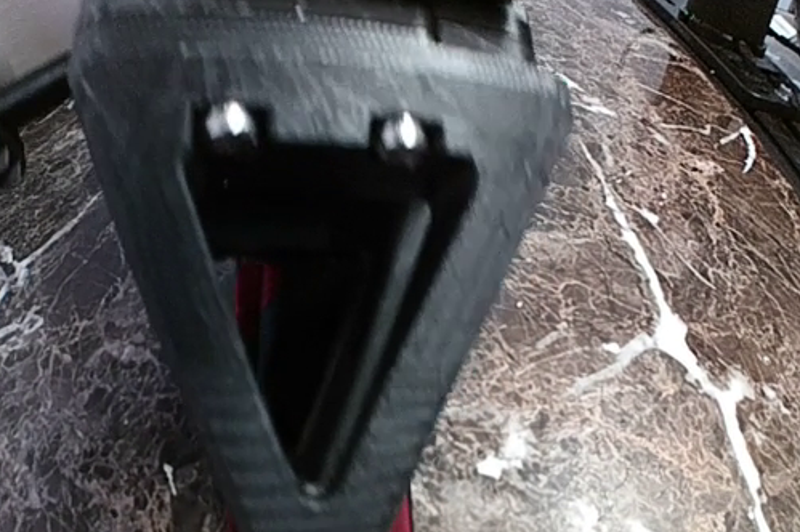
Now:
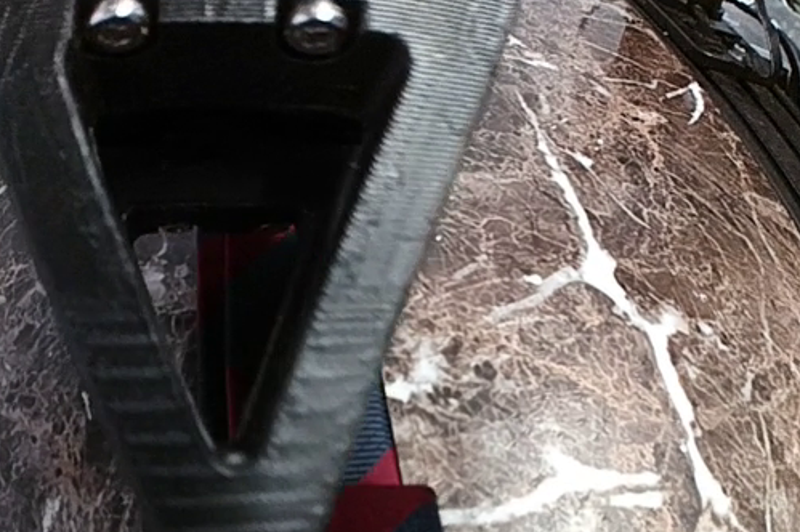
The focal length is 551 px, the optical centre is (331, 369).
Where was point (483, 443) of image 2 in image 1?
[571, 519]
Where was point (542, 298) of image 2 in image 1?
[621, 368]
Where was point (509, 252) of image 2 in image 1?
[587, 319]
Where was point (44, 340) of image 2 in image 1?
[117, 406]
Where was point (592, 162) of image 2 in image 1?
[658, 219]
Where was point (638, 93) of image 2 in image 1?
[694, 140]
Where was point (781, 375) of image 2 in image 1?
out of view
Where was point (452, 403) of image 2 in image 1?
[542, 479]
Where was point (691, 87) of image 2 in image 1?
[742, 131]
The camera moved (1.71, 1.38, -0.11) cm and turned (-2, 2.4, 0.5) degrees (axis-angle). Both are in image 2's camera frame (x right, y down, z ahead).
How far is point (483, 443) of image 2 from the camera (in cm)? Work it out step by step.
Match in image 1: (571, 519)
Lens distortion: too large to triangulate
Estimated depth ≈ 12.4 cm
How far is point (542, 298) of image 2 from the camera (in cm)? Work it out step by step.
Match in image 1: (621, 368)
Lens distortion: too large to triangulate
Estimated depth ≈ 14.6 cm
